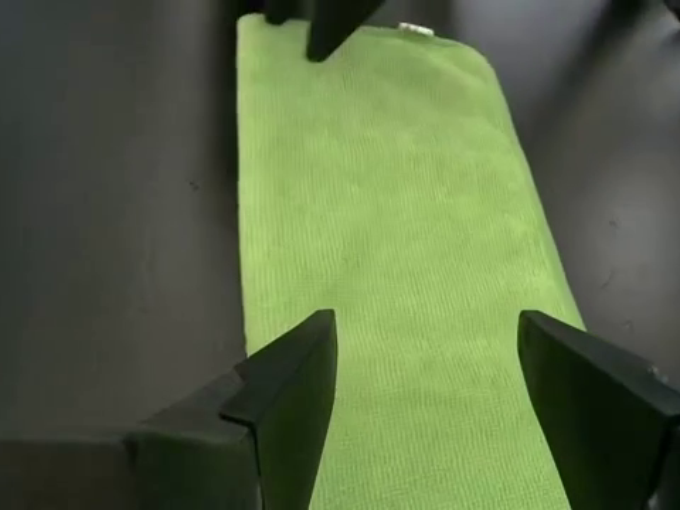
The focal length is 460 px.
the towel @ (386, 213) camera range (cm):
21.7
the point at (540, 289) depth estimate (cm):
21.4
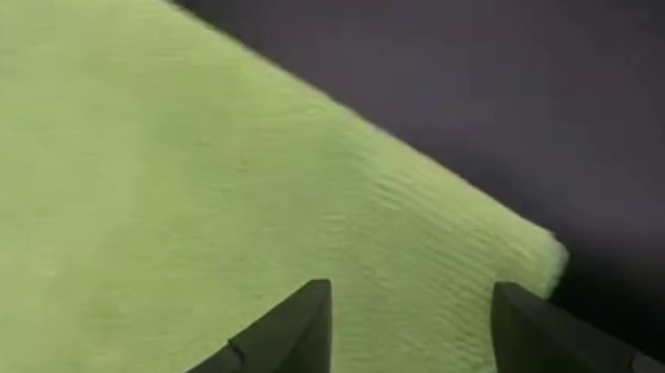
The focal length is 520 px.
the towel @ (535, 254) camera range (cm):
11.8
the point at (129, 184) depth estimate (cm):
14.6
